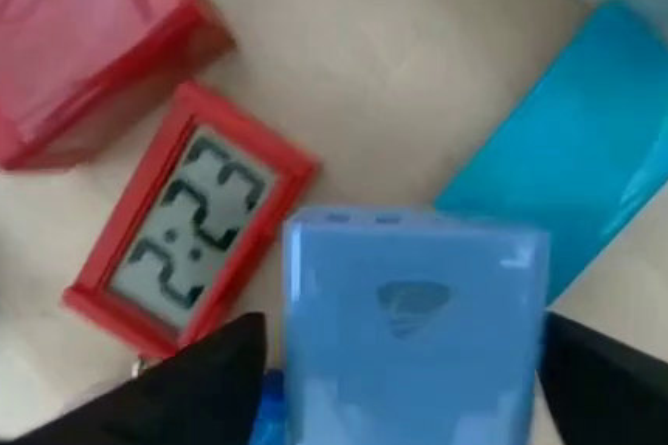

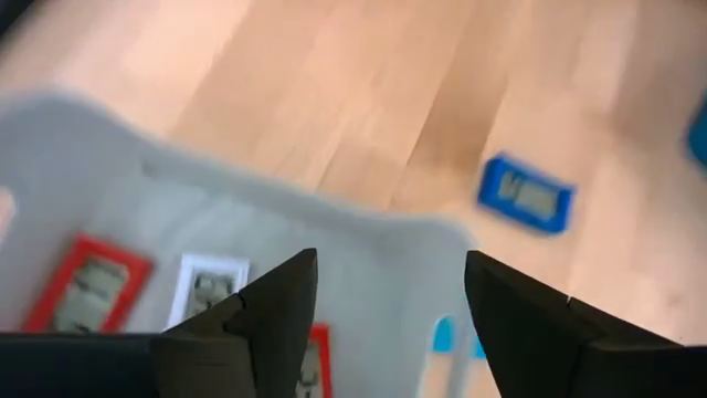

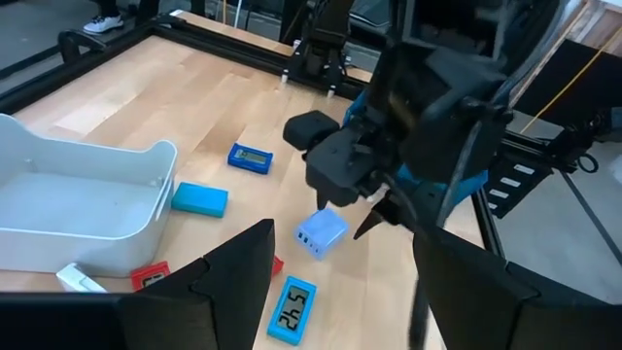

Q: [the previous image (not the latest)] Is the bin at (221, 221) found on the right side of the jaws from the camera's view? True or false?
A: False.
